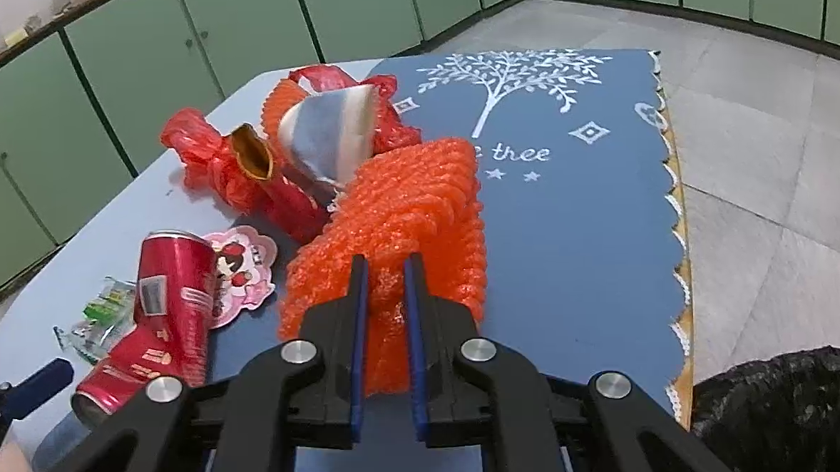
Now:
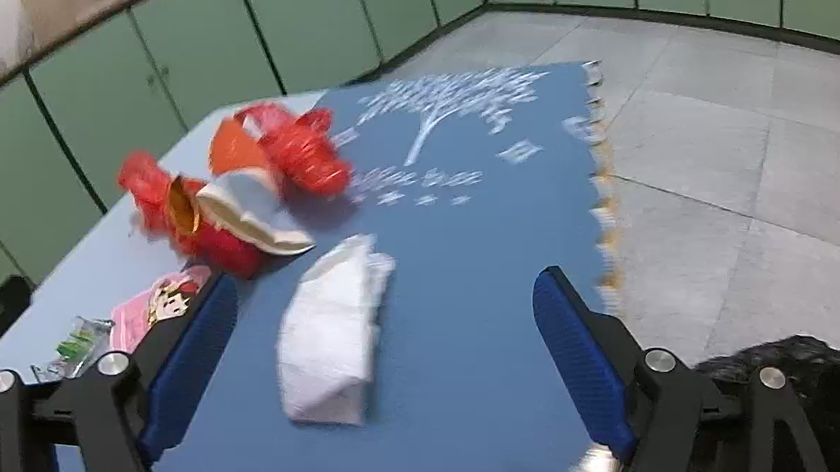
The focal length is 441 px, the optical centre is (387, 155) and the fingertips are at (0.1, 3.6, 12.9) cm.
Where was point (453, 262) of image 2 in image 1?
[528, 239]
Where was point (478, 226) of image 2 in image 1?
[550, 204]
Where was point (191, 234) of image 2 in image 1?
[264, 182]
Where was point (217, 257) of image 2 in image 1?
[275, 216]
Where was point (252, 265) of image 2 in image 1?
[314, 225]
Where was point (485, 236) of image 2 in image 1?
[559, 214]
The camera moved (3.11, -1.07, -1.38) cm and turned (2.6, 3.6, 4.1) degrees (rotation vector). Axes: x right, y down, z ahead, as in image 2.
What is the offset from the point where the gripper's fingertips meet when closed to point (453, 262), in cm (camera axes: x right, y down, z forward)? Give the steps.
Same point in image 1: (528, 239)
Lens distortion: too large to triangulate
Estimated depth ≈ 27.4 cm
Right of the camera ≈ 4.3 cm
Down from the camera ≈ 6.9 cm
Offset = (right, down, depth) - fingertips = (4.3, 6.9, 27.4) - (0.1, 3.6, 12.9) = (4.2, 3.3, 14.5) cm
If I closed now, would that point be between the fingertips? no
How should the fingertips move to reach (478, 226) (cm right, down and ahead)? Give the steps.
Same point in image 1: (550, 204)
Lens distortion: too large to triangulate
Estimated depth ≈ 29.4 cm
Right of the camera ≈ 6.3 cm
Down from the camera ≈ 4.8 cm
Offset = (right, down, depth) - fingertips = (6.3, 4.8, 29.4) - (0.1, 3.6, 12.9) = (6.2, 1.2, 16.5) cm
If I closed now, would that point be between the fingertips? no
